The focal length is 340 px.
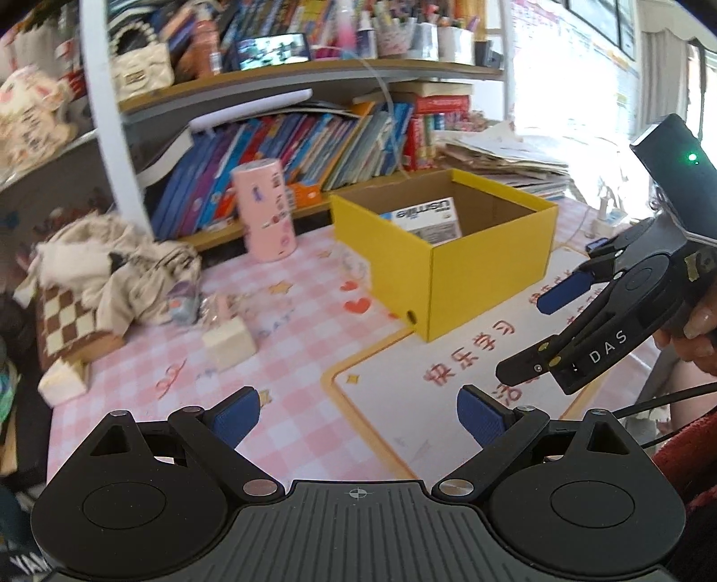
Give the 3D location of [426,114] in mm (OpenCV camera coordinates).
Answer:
(172, -506, 751)

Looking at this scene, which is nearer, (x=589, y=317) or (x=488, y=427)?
(x=488, y=427)

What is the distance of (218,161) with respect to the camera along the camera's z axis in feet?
1.81

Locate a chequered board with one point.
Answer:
[67,316]

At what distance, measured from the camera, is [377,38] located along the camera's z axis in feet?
1.83

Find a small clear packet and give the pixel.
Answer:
(215, 307)

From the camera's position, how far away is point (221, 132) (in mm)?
530

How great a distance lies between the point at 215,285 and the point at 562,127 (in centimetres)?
189.6

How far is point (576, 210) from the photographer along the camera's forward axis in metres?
0.68

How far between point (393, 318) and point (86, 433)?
0.41 meters

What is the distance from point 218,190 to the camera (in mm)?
580

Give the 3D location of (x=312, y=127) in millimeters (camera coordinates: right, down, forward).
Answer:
(-99, -374, 613)

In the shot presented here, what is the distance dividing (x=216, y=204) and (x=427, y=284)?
1.558ft

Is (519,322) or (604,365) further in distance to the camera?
(519,322)

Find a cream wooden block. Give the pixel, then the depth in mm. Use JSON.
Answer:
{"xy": [229, 343], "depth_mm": 345}

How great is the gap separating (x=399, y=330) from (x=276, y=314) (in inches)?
6.41

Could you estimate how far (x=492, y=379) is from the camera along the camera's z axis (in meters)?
0.32

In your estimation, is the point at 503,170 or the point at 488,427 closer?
the point at 488,427

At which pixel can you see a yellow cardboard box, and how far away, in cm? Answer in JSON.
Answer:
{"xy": [489, 264], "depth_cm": 35.1}

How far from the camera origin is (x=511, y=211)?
1.496 feet

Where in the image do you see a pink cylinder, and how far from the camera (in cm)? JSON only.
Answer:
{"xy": [265, 210], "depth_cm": 49.6}

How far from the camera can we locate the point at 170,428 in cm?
8.1
